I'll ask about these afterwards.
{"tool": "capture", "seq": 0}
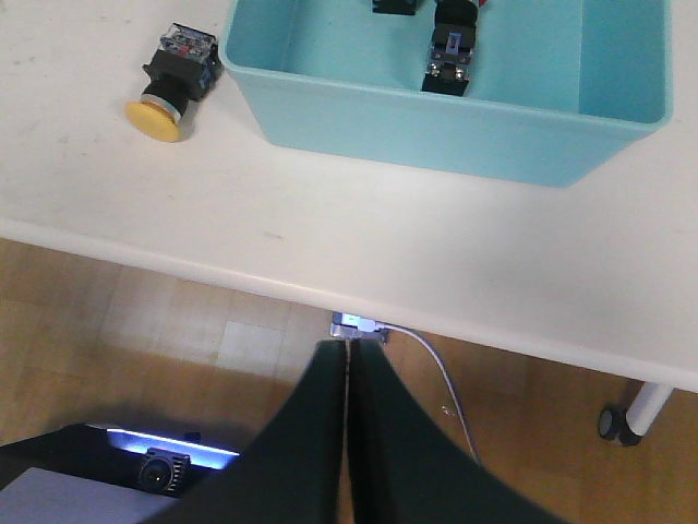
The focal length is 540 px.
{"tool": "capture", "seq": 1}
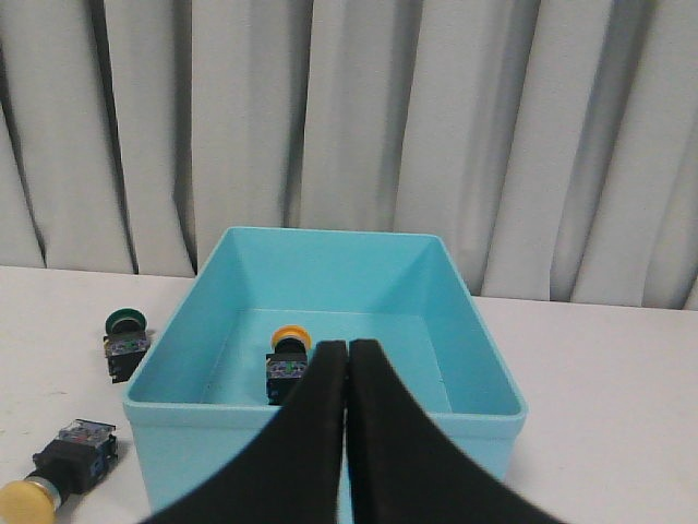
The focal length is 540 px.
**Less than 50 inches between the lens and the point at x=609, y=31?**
Yes.

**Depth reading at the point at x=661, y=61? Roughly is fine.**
21 inches.

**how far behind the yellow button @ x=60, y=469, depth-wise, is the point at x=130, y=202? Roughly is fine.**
11 inches.

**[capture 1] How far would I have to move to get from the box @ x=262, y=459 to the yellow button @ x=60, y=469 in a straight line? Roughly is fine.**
14 inches.

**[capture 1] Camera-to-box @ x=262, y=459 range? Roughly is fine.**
3 inches.

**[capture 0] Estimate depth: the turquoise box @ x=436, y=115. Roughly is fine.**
12 inches.

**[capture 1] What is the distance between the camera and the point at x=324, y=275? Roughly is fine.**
24 inches.

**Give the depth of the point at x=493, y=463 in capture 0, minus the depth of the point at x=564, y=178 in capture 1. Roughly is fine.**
21 inches.

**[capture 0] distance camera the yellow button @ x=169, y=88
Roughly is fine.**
15 inches.

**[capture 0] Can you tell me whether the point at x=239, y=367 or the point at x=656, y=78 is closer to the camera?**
The point at x=656, y=78.

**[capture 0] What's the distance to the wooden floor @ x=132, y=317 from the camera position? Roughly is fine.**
46 inches.

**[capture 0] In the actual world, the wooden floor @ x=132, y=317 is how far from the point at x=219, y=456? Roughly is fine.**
15 inches.

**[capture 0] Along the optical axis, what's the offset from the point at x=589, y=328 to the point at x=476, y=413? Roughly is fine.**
32 inches.

